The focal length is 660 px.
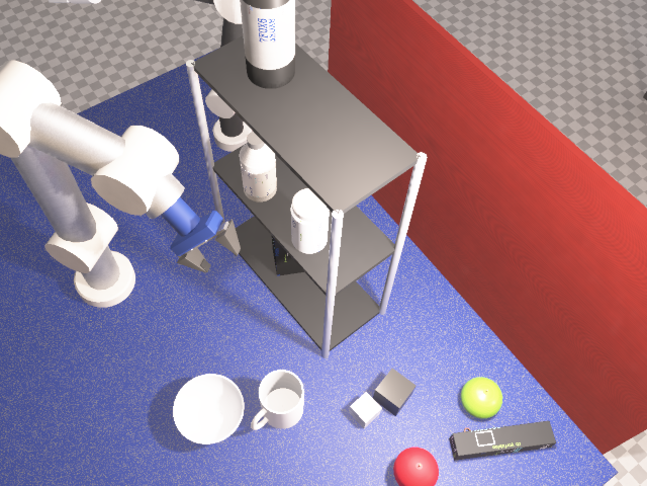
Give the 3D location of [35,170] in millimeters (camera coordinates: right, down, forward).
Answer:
(-449, -113, 1015)

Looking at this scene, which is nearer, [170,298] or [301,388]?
[301,388]

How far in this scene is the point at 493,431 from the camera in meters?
1.25

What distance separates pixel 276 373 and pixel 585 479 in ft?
2.02

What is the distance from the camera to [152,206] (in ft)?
3.29

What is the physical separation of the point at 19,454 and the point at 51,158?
595 millimetres

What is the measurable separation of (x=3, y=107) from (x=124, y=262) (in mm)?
564

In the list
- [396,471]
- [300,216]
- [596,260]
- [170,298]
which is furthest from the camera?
[596,260]

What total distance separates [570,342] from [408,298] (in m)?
0.63

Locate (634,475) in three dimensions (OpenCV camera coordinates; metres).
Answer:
(0.964, 0.720, 2.057)

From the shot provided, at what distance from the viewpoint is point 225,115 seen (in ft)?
4.94

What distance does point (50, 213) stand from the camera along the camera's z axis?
1.12 meters

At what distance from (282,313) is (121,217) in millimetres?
447

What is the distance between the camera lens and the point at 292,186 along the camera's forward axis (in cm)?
123.4

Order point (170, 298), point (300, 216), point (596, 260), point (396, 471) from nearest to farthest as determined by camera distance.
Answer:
point (300, 216) → point (396, 471) → point (170, 298) → point (596, 260)

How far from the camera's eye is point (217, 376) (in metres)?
1.27

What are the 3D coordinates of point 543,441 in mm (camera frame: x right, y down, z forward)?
(413, 373, 1241)

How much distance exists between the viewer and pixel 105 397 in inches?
50.96

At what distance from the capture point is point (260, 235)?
148.3cm

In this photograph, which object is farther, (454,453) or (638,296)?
(638,296)

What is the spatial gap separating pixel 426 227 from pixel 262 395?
3.524 feet

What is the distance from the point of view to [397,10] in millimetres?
1694
